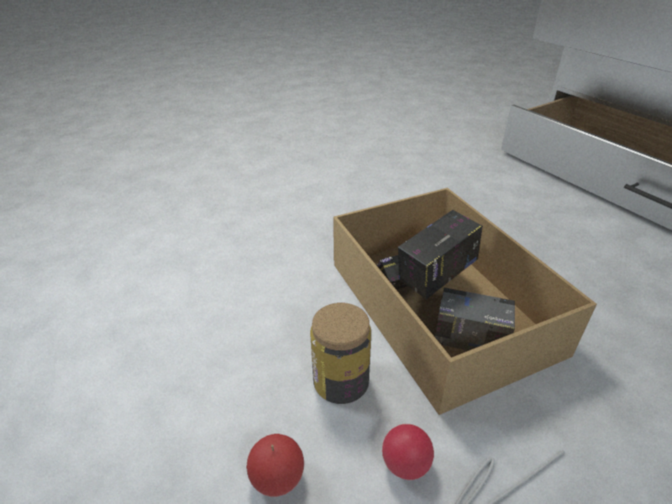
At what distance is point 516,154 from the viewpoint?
4.234 feet

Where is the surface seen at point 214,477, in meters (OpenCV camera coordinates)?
(-0.159, 0.296, 0.603)

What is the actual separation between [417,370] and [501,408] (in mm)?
132

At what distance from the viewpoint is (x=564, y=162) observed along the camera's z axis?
3.841ft

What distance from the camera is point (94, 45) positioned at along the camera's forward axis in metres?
2.39

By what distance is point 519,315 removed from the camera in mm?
824

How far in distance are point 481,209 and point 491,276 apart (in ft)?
0.89

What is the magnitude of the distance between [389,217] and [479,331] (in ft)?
1.00

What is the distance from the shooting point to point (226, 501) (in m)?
0.58

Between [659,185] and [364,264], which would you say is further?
[659,185]

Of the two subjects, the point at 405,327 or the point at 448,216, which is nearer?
the point at 405,327

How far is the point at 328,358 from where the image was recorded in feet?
2.04

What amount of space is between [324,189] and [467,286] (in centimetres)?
47.6

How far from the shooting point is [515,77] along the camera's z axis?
74.81 inches

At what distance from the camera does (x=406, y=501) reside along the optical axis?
576mm

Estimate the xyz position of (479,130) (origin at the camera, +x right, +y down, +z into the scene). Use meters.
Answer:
(0.460, -0.390, 1.479)

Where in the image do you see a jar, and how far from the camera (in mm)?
[341, 352], 615 mm
